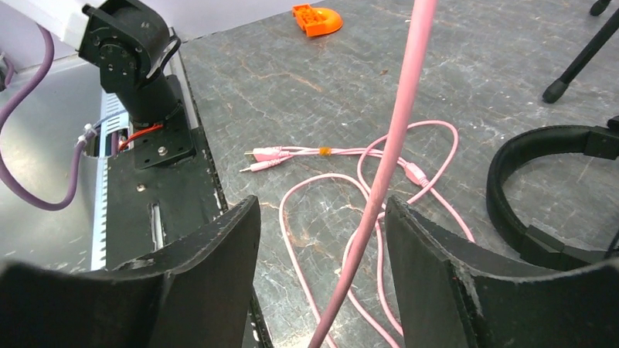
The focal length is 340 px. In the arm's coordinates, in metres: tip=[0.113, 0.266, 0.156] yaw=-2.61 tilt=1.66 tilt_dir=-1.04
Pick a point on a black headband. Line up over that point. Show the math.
Black headband: pixel (593, 141)
Spot straight below the gripper: (345, 319)
Gap right in the picture ≈ 0.238 m
Gap up in the picture ≈ 0.137 m
Picture right, in the arm's axes = (cos(yaw), sin(yaw)) = (cos(-2.61), sin(-2.61)) = (-0.862, -0.507)
Picture up, in the arm's axes = (-sin(yaw), cos(yaw)) = (0.507, -0.862)
Move = gap right * picture right + gap up * picture up = 0.238 * (-0.862, -0.507) + 0.137 * (0.507, -0.862) = (-0.136, -0.239) m
Target = tip + move = (0.113, 0.266) + (-0.136, -0.239) = (-0.023, 0.027) m
Distance to move = sqrt((-0.136)^2 + (-0.239)^2) = 0.275 m
Lined up before the move (within 0.02 m)? 0.275 >= 0.02, so no
